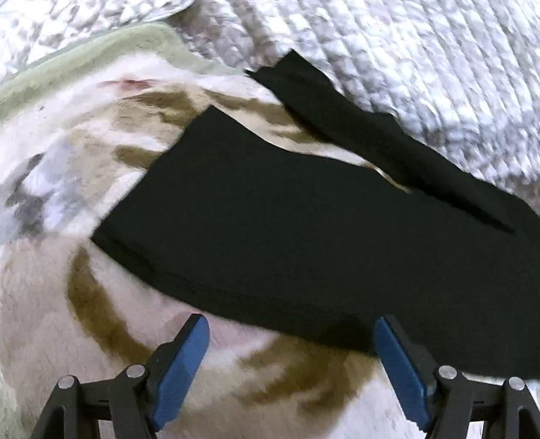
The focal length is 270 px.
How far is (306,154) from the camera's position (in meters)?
0.23

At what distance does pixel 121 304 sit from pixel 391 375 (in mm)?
121

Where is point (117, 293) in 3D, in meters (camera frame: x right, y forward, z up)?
(-0.074, 0.109, -0.033)

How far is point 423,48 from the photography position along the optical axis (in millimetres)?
310

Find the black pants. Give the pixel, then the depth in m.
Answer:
(315, 230), 0.164 m

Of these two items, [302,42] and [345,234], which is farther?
[302,42]

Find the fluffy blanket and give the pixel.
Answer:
(57,337)

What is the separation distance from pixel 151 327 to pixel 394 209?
197 millimetres

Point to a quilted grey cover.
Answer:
[380,36]

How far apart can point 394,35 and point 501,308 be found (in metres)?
0.40

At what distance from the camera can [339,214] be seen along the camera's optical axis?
18.0cm

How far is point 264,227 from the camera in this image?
0.510 feet

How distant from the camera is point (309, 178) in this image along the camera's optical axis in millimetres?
202

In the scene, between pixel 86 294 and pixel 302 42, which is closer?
pixel 86 294

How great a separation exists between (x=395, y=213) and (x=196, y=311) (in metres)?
0.17

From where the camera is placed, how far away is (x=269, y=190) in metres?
0.18

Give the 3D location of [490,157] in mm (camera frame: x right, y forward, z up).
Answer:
(409, 362, 131)

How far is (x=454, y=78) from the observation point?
12.30 inches

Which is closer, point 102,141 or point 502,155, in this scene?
point 102,141

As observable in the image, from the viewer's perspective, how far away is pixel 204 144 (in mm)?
184
